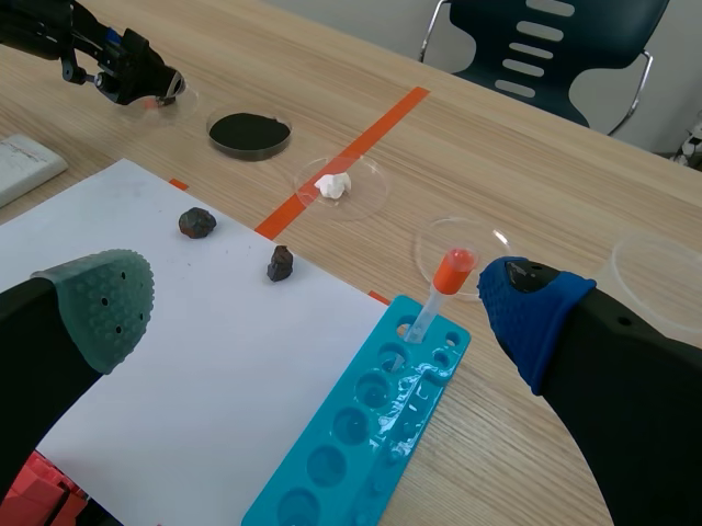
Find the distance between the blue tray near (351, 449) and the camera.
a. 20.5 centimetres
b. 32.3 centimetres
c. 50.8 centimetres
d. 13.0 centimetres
a

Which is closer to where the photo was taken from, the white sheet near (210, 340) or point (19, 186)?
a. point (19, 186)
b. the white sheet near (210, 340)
b

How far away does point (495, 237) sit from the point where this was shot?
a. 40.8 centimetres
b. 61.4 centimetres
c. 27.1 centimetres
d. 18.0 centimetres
a

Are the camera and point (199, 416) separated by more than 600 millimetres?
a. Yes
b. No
b

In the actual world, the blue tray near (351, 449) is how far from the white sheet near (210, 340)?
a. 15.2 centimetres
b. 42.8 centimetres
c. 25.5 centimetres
a

